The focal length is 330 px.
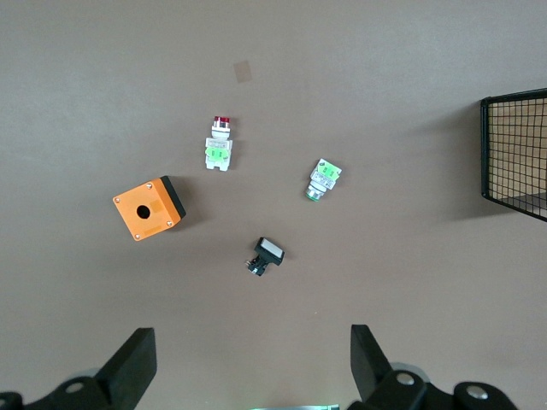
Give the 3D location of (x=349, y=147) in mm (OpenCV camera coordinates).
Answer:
(117, -98, 530)

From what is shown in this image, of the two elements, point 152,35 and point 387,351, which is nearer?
point 152,35

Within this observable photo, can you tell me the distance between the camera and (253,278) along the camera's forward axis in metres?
0.595

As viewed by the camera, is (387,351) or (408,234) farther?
(387,351)

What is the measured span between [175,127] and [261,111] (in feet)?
0.467

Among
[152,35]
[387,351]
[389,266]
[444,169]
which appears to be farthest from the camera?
[387,351]

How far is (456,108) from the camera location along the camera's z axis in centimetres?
50.7

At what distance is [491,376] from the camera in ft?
2.049

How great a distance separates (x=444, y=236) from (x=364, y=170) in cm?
18.0

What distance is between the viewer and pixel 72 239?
592 millimetres

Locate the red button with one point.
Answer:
(220,145)

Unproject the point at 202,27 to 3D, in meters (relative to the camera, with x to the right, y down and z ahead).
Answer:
(-0.111, -0.272, 0.494)

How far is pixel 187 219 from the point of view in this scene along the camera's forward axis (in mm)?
573

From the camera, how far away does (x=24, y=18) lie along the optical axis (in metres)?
0.502

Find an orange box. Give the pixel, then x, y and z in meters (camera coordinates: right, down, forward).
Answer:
(150, 209), at (-0.191, 0.001, 0.505)

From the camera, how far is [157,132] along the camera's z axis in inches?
21.16

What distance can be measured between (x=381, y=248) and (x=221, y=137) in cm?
32.6

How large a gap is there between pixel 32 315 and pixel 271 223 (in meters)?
0.503

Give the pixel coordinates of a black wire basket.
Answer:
[513, 150]

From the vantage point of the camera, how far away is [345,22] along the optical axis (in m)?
0.484
